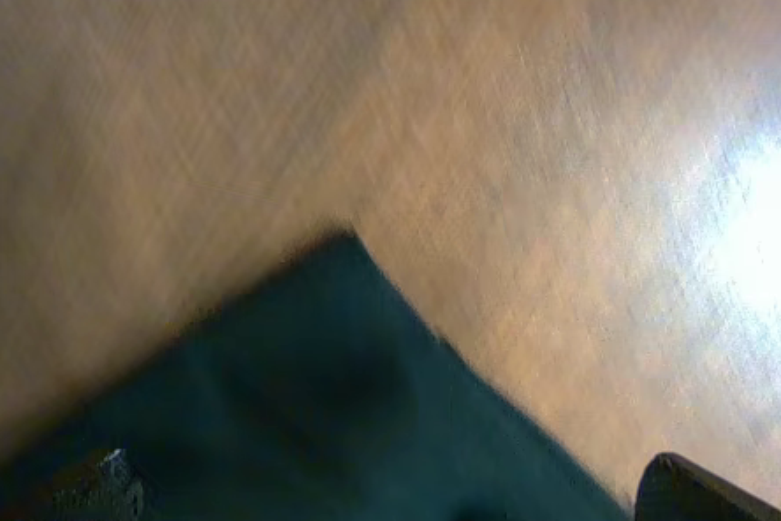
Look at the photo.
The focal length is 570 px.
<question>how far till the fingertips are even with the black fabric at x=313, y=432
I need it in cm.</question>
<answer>Approx. 7cm</answer>
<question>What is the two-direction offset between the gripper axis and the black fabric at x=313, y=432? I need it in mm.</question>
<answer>Left by 23mm, then down by 52mm</answer>
